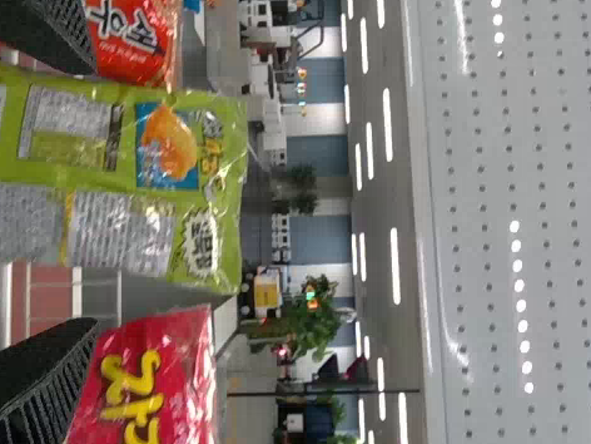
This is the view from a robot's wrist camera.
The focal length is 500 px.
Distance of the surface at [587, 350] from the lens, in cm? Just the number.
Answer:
39.2
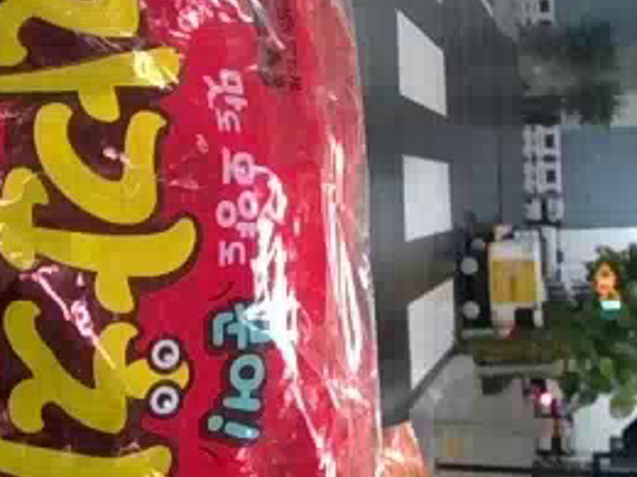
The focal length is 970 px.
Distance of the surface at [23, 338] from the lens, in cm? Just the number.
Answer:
16.6
